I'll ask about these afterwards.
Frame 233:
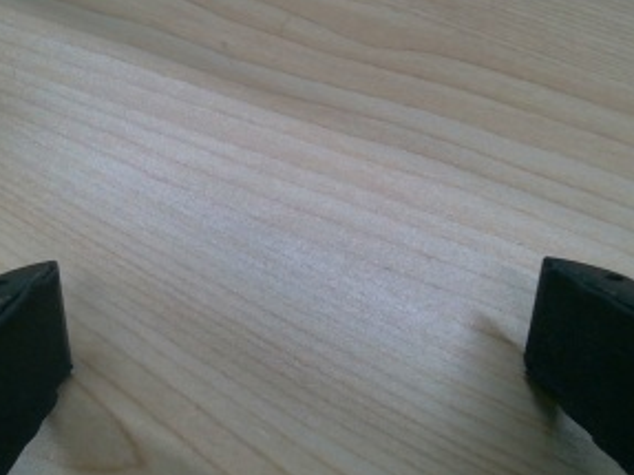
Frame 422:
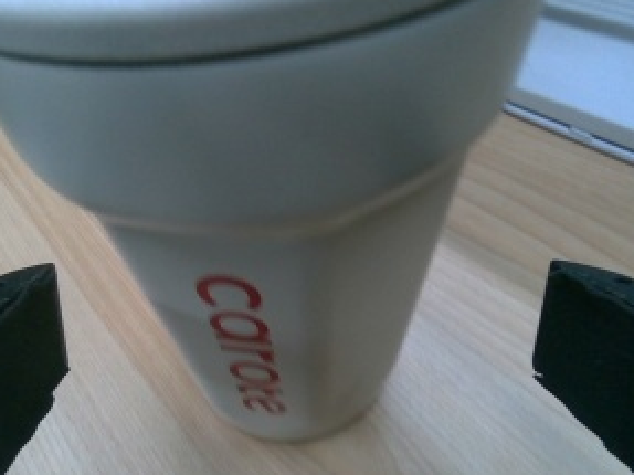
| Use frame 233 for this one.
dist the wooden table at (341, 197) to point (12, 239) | 0.077 metres |
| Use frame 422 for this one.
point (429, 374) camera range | 0.168 metres |
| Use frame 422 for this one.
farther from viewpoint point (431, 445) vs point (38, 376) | point (431, 445) |
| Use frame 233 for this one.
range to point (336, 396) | 0.096 metres |
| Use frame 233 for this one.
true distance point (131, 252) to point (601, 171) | 0.117 metres |
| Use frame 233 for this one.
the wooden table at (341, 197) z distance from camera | 0.117 metres |
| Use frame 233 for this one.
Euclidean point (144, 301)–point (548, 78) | 0.125 metres |
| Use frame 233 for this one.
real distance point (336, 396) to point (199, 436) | 0.028 metres |
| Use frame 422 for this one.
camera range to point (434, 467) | 0.149 metres |
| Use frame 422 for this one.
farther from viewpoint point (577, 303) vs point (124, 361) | point (124, 361) |
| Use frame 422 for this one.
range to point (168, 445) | 0.150 metres |
